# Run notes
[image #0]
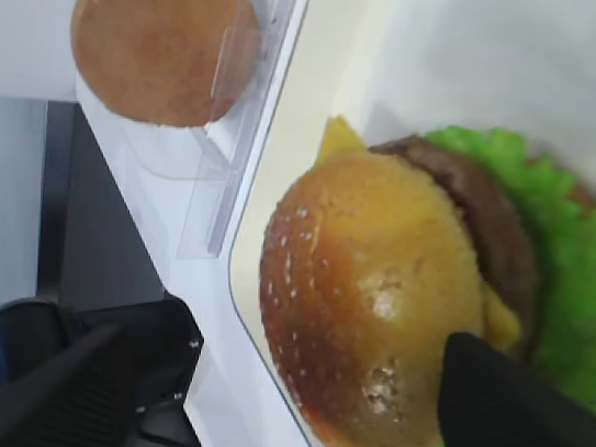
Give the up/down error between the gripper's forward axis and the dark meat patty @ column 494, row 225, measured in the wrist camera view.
2.2 cm up.
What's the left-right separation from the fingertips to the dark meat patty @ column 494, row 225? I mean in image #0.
5.3 cm to the right.
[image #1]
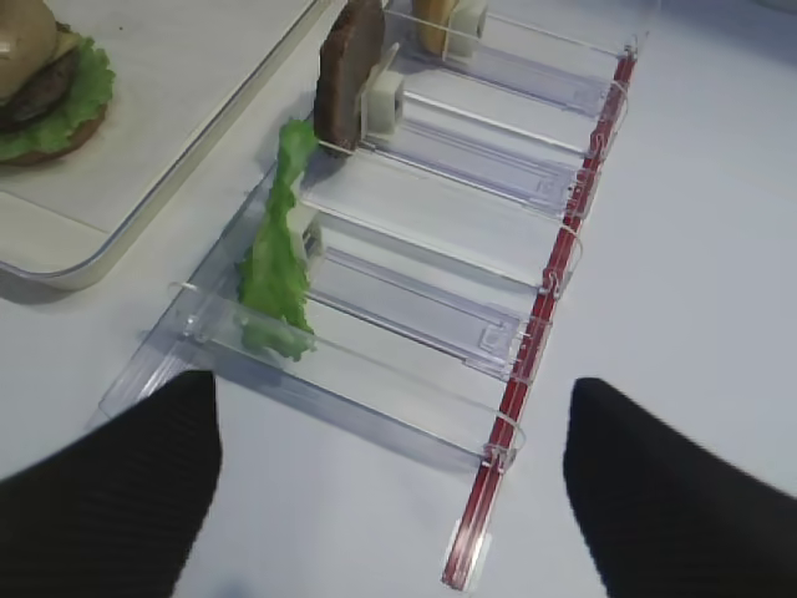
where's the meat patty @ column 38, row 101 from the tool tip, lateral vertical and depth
20.7 cm to the left, then 3.4 cm up, then 26.3 cm forward.
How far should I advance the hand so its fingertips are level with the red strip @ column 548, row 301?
21.2 cm.
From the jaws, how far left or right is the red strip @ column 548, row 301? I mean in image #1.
8.5 cm to the right.
